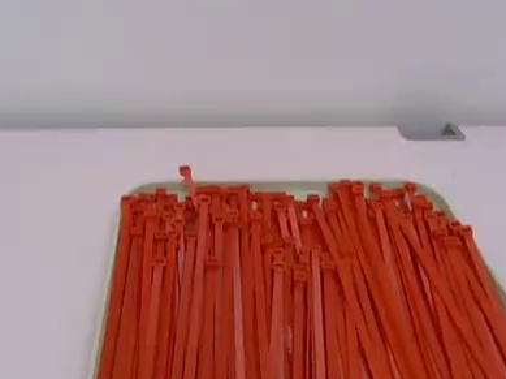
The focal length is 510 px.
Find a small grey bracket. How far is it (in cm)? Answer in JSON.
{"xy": [410, 132], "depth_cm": 55.7}
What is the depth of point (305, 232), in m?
0.39
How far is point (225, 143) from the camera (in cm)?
50.7
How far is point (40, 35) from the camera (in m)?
0.50
